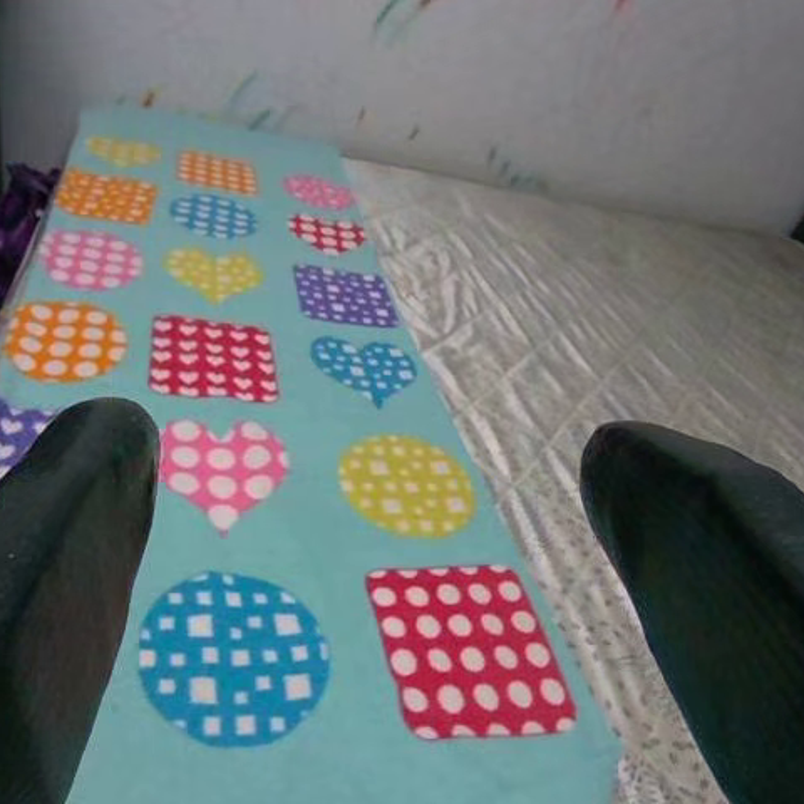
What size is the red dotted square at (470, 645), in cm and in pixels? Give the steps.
True size ≈ 14.0 cm
Edges: (448, 567), (495, 735)
Apparent size = √((495 − 448)² + (735 − 567)²) = 174 px
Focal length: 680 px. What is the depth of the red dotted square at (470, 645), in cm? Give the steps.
Distance from the camera = focal length × true size / apparent size = 680 × 14.0 / 174 = 54.7 cm
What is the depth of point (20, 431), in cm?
58.6
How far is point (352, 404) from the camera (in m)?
0.735
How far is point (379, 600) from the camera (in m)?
0.536
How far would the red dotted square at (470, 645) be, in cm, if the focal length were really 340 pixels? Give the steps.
Distance from the camera = focal length × true size / apparent size = 340 × 14.0 / 174 = 27.4 cm
